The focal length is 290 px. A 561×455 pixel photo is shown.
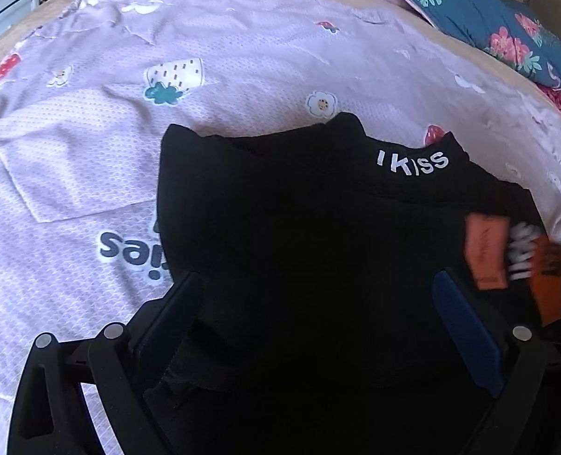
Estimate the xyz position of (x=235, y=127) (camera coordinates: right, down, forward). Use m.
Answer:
(-0.039, -0.082, 0.228)

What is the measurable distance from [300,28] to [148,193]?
1.067ft

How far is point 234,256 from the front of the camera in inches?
6.30

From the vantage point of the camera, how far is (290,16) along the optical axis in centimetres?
35.3

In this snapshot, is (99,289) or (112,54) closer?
(99,289)

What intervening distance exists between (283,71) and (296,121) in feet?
0.269

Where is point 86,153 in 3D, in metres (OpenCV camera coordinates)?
(-0.152, -0.051, 0.179)

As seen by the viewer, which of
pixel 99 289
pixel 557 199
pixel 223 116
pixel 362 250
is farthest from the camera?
pixel 557 199

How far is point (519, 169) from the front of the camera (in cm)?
30.8

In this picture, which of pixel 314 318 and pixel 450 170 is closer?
pixel 314 318

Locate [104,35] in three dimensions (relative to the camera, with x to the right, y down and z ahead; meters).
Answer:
(-0.242, -0.235, 0.258)

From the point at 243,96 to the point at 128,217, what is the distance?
153 millimetres

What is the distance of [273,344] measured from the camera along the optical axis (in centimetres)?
14.3

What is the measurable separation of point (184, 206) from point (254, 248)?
47mm

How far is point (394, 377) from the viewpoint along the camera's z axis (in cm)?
14.5

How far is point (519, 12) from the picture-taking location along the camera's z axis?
0.594 metres

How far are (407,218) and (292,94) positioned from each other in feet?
0.538

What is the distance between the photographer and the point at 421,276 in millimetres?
182

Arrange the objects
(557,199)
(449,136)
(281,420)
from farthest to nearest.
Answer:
(557,199) → (449,136) → (281,420)

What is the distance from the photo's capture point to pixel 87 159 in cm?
17.8

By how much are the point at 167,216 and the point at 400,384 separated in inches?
6.69

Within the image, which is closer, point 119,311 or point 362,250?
point 119,311

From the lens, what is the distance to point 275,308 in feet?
0.501
